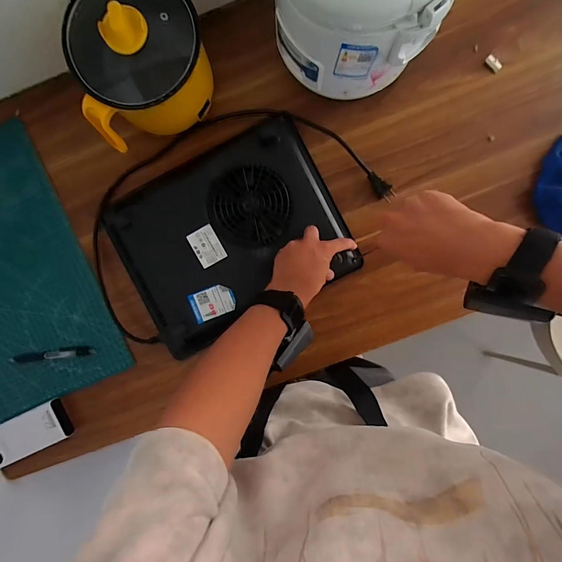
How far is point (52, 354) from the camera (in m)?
0.578
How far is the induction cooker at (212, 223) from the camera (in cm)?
52.8
